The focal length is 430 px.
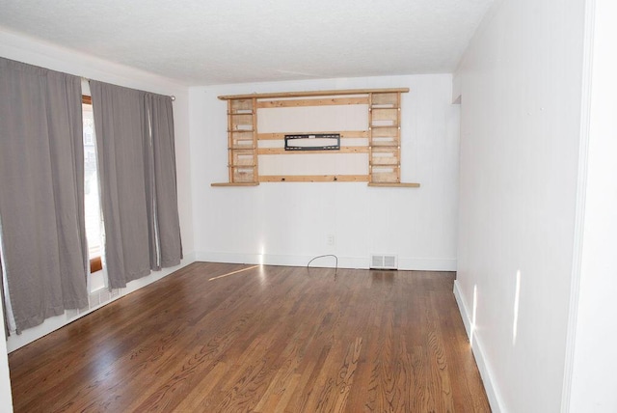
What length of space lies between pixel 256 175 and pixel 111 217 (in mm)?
1981

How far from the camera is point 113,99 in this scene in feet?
14.0

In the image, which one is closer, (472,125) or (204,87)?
(472,125)

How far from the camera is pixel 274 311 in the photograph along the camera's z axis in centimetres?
404

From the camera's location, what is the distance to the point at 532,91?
1809 millimetres

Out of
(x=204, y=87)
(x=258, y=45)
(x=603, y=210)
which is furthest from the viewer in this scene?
(x=204, y=87)

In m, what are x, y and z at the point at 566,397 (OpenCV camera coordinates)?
(0.83, 0.61, 1.38)

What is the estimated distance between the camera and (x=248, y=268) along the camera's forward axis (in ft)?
18.4

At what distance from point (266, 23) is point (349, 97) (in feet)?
7.69

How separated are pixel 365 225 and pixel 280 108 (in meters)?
1.88

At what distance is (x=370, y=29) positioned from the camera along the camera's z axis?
332cm

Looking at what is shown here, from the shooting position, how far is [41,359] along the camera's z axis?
3.10m

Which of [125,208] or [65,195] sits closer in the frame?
[65,195]

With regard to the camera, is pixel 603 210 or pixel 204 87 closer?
pixel 603 210

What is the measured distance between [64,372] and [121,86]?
112 inches

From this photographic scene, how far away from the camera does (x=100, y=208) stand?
4.13m

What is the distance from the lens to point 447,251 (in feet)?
17.4

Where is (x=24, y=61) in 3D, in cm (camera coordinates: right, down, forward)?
(-224, -114, 337)

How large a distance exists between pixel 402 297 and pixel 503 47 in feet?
8.80

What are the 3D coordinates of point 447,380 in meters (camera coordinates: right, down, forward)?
(0.89, 1.11, 2.73)

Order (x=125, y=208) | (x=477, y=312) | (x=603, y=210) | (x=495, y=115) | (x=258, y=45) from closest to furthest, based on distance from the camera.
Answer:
(x=603, y=210) < (x=495, y=115) < (x=477, y=312) < (x=258, y=45) < (x=125, y=208)

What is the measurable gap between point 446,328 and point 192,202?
384 centimetres

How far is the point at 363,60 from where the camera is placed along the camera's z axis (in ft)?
14.3
